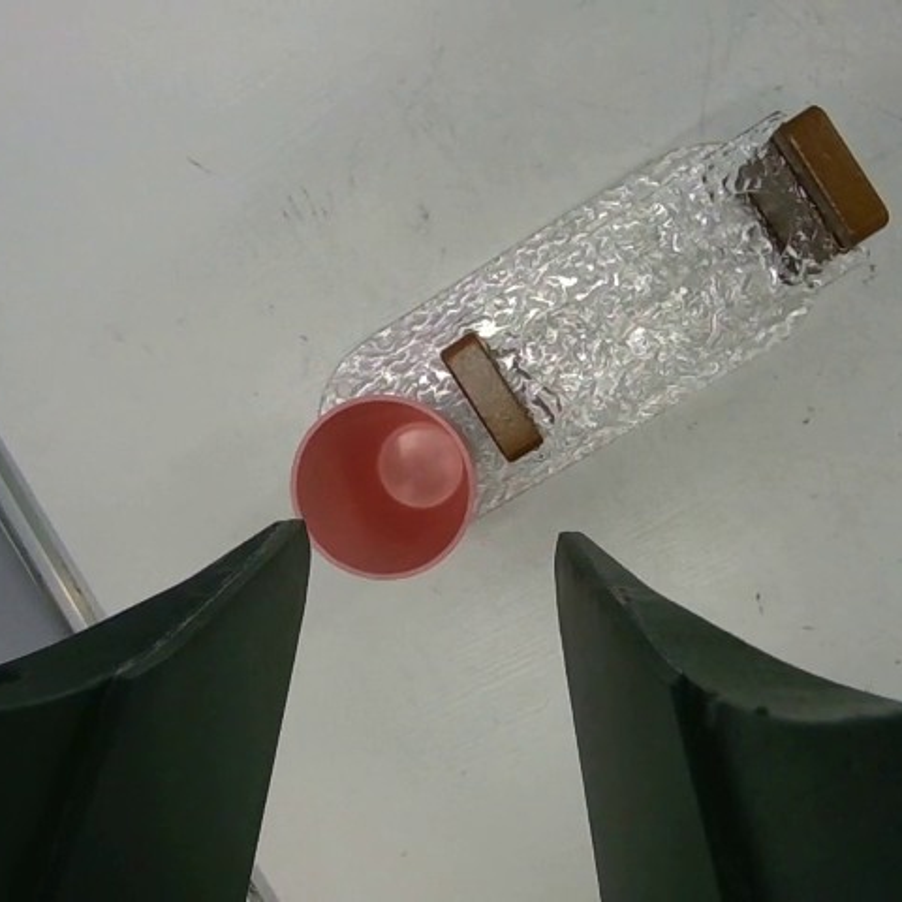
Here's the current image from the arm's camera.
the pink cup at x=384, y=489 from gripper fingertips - 263 mm
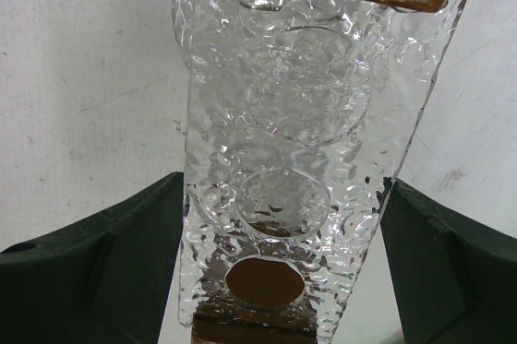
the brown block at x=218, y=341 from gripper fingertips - 75 mm
